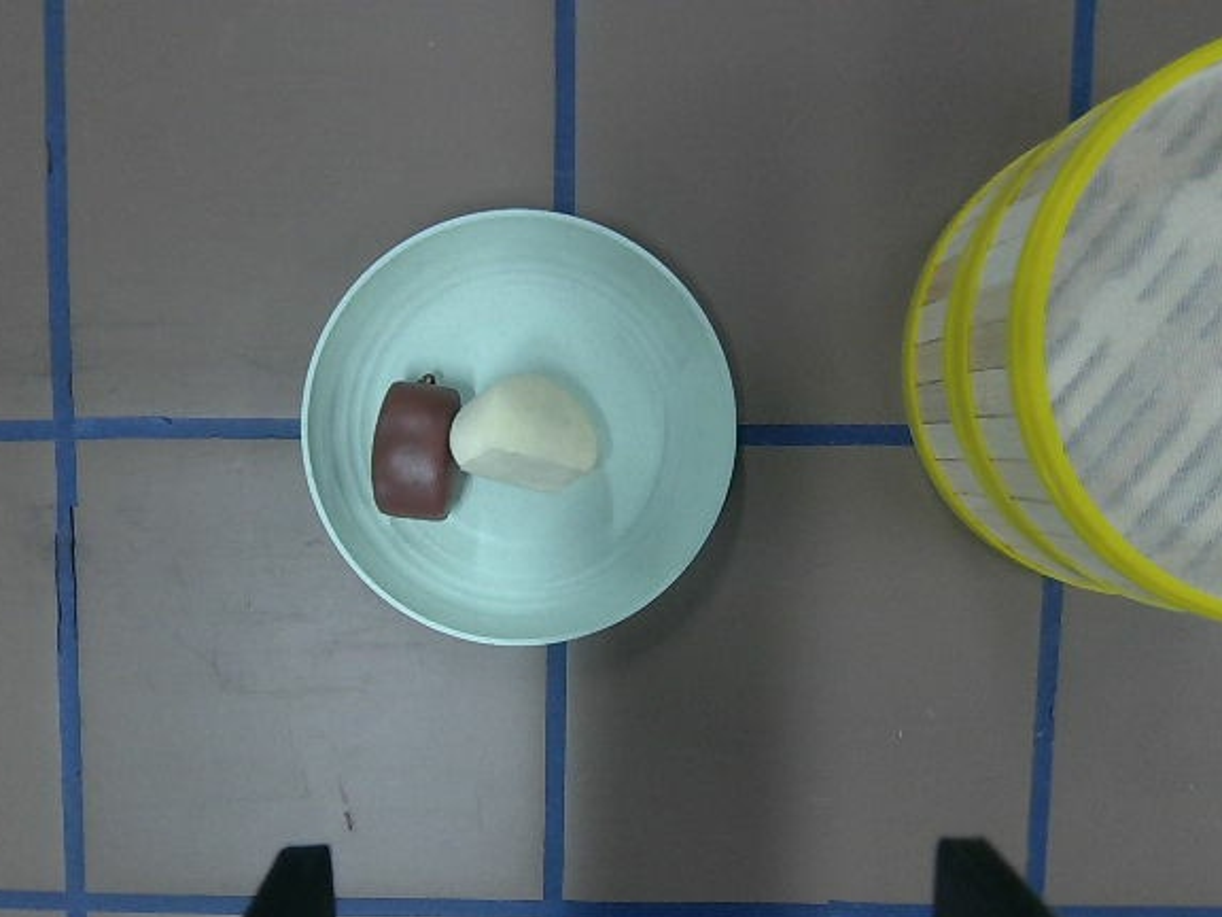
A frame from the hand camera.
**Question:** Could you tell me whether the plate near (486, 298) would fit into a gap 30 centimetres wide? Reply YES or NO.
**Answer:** YES.

